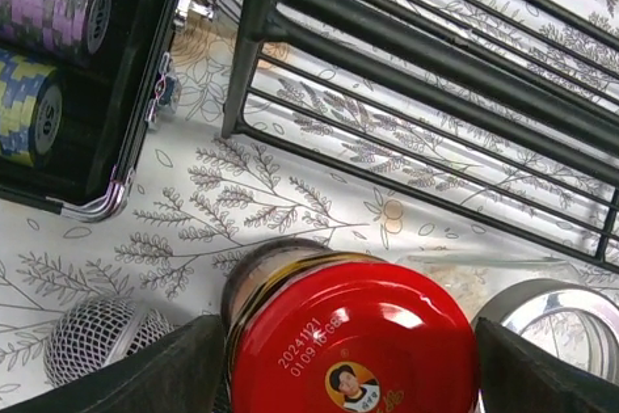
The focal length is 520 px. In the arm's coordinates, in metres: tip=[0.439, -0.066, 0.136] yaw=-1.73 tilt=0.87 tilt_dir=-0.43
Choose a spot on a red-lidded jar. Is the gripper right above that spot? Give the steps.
Red-lidded jar: pixel (353, 371)
Going straight down, the gripper lands at: (348, 330)
Offset right in the image ≈ -0.005 m
Offset up in the image ≈ -0.007 m
Image right, in the arm's axes = (cos(yaw), sin(yaw)) = (cos(-1.73), sin(-1.73)) = (-0.159, -0.987)
Image up, in the arm's axes = (-sin(yaw), cos(yaw)) = (0.987, -0.159)
Move = offset right × image right + offset up × image up = -0.005 × (-0.159, -0.987) + (-0.007) × (0.987, -0.159) = (-0.006, 0.006) m
New position = tip + move = (0.439, -0.066) + (-0.006, 0.006) = (0.433, -0.060) m
Distance to move = √((-0.006)² + 0.006²) = 0.008 m
Lined up (within 0.02 m)? 0.008 < 0.02, so yes
